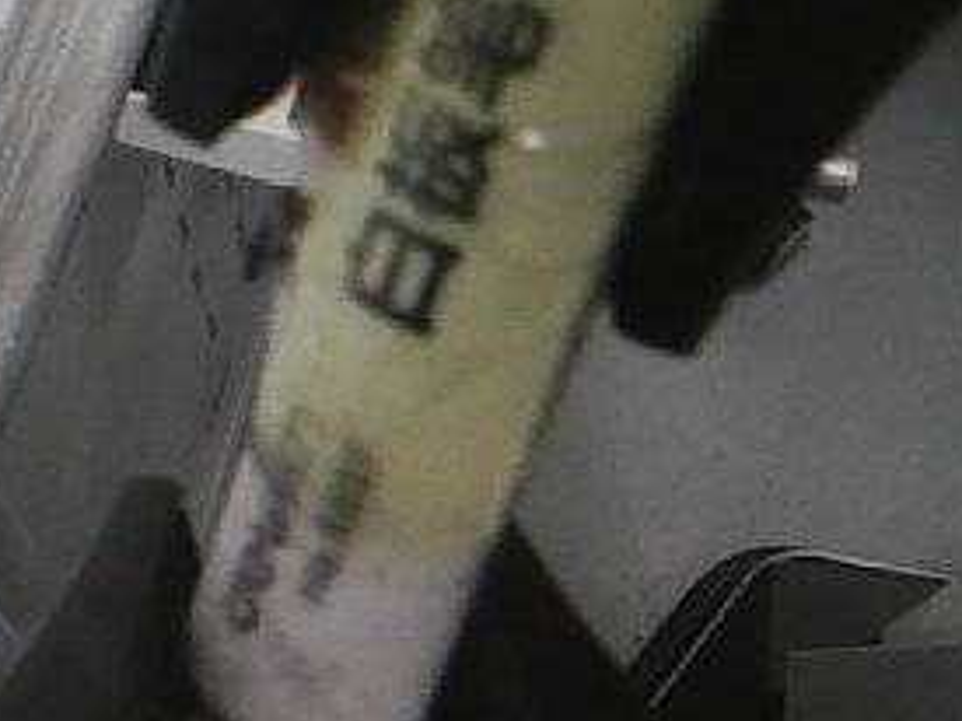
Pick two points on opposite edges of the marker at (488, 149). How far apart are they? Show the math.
True span ~ 1.3 cm
Endpoints: (356, 96), (628, 206)
Apparent span = sqrt((628 - 356)**2 + (206 - 96)**2) = 293 px
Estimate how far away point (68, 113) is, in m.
0.23
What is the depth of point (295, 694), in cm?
8.5
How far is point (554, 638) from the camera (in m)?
0.09
